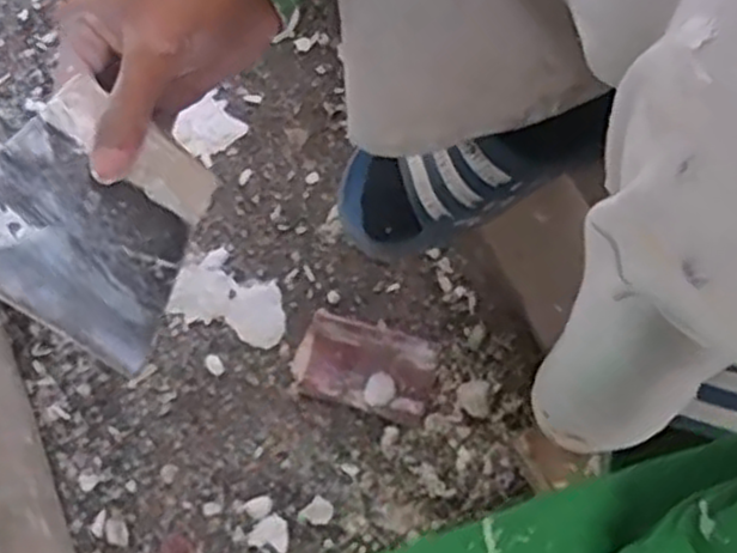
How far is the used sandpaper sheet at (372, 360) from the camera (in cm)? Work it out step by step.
Endpoints: (296, 349), (433, 390)
Actual size ≈ 13.1 cm
Size in the image = √((433 - 296)² + (390 - 349)²) = 143 px
Focal length ≈ 870 px
Depth = focal length × actual size / size in the image = 870 × 13.1 / 143 = 79.7 cm
